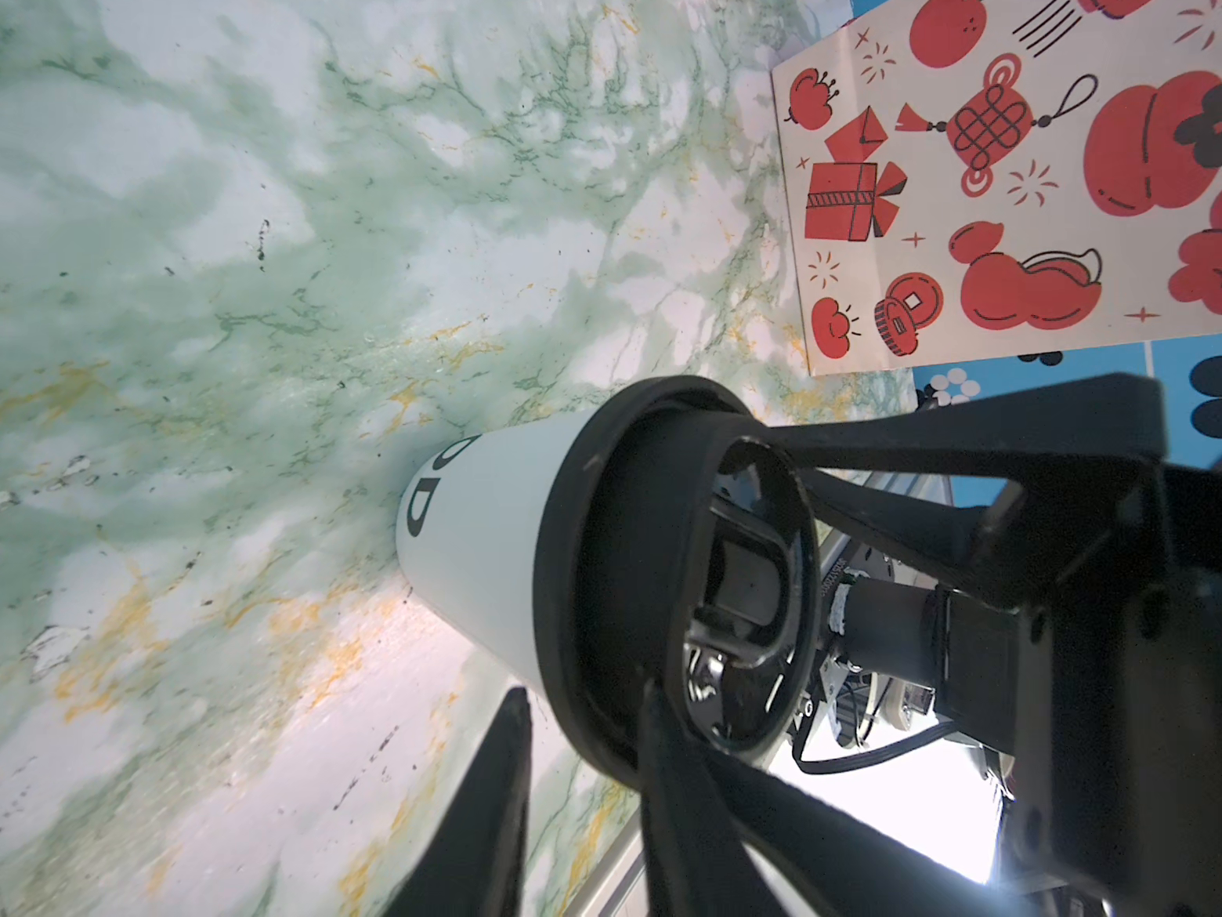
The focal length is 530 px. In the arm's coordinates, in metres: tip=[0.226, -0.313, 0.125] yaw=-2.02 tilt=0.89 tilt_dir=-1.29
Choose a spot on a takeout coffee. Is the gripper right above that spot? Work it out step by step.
Takeout coffee: pixel (489, 563)
Spot straight below the gripper: (560, 706)
Gap right in the image ~ 0.006 m (measured in the arm's xy plane; from this camera angle, the point appears left of the landing spot)
Gap up in the image ~ 0.020 m
Image right, in the arm's axes = (cos(yaw), sin(yaw)) = (cos(-2.02), sin(-2.02)) = (-0.434, -0.901)
Image up, in the arm's axes = (-sin(yaw), cos(yaw)) = (0.901, -0.434)
Move = gap right * image right + gap up * image up = 0.006 * (-0.434, -0.901) + 0.020 * (0.901, -0.434) = (0.015, -0.014) m
New position = tip + move = (0.226, -0.313) + (0.015, -0.014) = (0.241, -0.327) m
Distance to move = sqrt(0.015**2 + (-0.014)**2) = 0.021 m
Lined up (within 0.02 m)? 0.021 >= 0.02, so no
